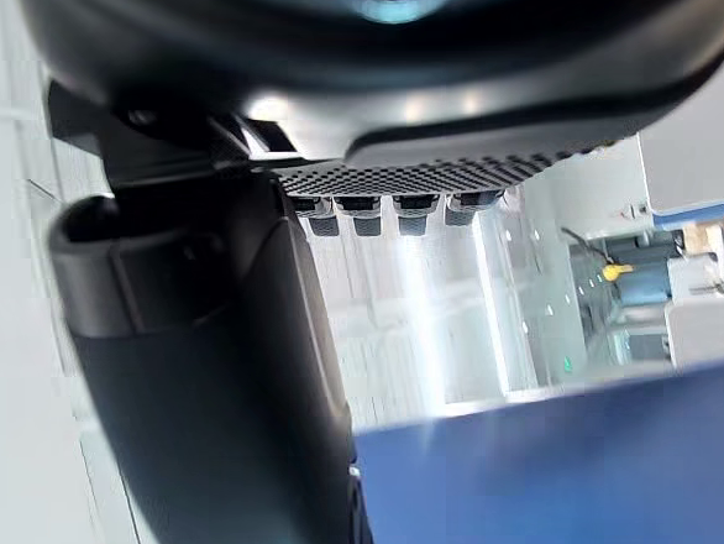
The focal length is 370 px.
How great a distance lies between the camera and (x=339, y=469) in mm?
73

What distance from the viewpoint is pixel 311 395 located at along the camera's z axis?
0.066 m

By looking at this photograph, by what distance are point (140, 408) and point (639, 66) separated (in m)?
0.081

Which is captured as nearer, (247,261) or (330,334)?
(247,261)

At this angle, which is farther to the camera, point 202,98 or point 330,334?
point 330,334

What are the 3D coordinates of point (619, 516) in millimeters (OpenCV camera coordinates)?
(108, 102, 149)

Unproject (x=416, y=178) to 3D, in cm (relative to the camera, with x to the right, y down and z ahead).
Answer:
(1.2, -2.1, 8.3)

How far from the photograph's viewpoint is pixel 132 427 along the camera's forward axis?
0.175 feet

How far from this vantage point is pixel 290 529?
6.3cm

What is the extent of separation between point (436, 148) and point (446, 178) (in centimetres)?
2.0

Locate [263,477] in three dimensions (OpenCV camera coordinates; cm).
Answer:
(-1.6, 3.3, 5.9)

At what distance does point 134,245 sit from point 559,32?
0.187 ft

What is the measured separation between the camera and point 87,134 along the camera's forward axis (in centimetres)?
5.1

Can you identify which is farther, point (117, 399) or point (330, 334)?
point (330, 334)

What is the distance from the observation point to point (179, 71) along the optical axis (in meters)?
0.047

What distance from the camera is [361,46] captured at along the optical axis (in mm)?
47

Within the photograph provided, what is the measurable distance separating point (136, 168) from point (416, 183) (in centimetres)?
5.6

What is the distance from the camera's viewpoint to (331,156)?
6.5 cm

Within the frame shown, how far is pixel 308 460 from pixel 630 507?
163mm

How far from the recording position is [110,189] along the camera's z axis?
0.173ft

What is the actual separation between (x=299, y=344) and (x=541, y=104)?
0.053 metres
